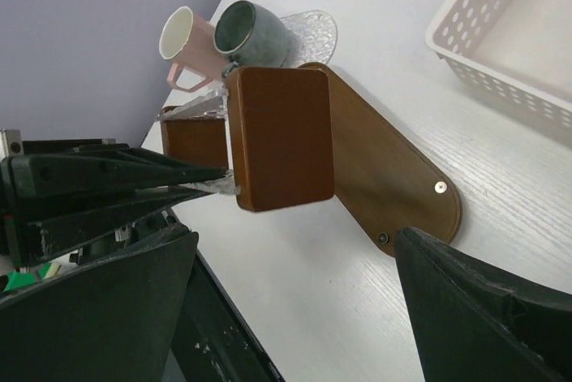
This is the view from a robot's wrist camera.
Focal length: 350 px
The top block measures 0.060m across.
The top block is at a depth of 0.193m.
